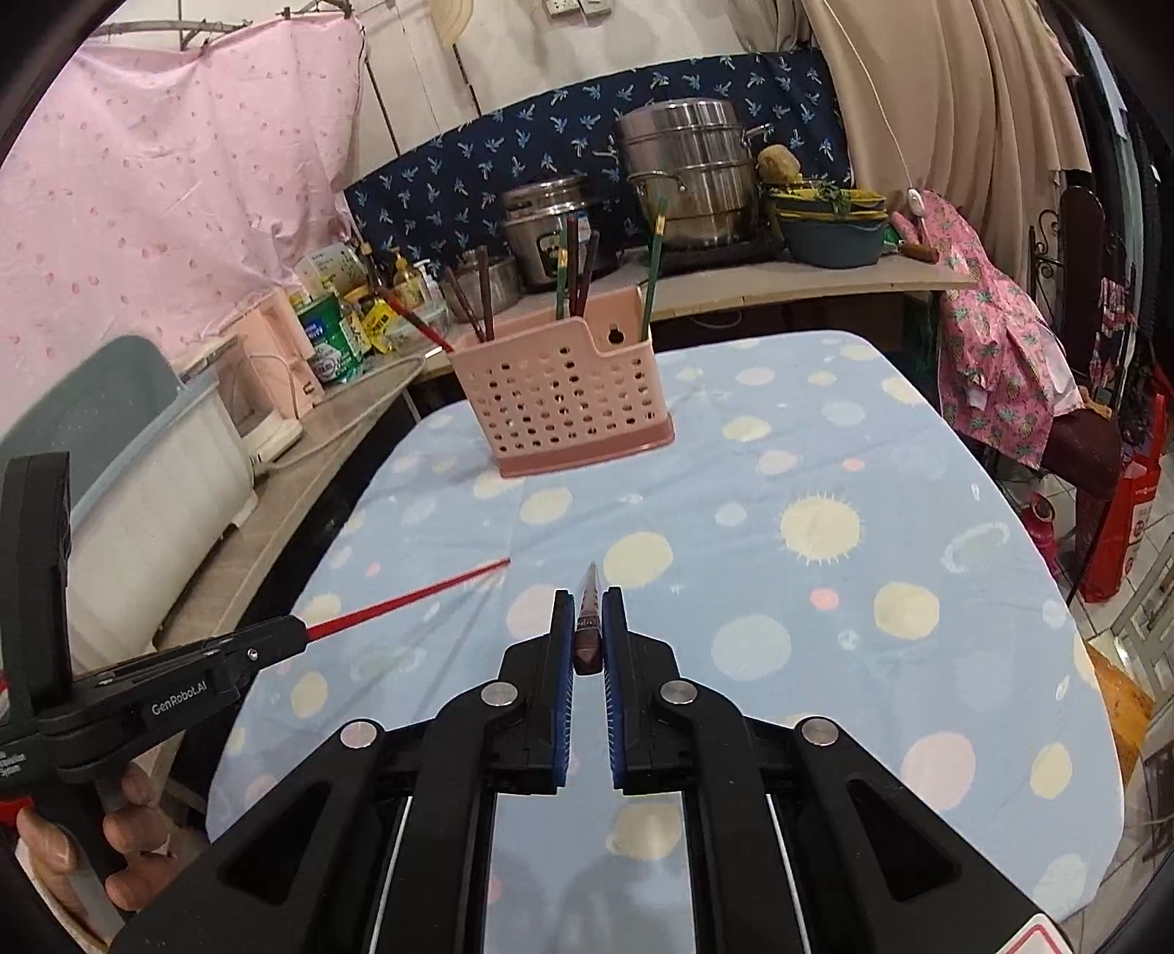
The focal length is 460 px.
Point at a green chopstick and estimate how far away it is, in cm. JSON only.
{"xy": [654, 260], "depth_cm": 37.3}
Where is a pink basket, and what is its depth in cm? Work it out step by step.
Pixel: (569, 392)
Edges: (475, 411), (656, 363)
Apparent span = sqrt((656 - 475)^2 + (411 - 363)^2) = 187 px
Physical span ≈ 17.8 cm
Distance = focal length * physical span / apparent span = 460 * 17.8 / 187 = 43.8 cm
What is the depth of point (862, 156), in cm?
74.6
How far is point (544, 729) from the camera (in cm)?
7.2
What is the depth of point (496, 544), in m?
0.392
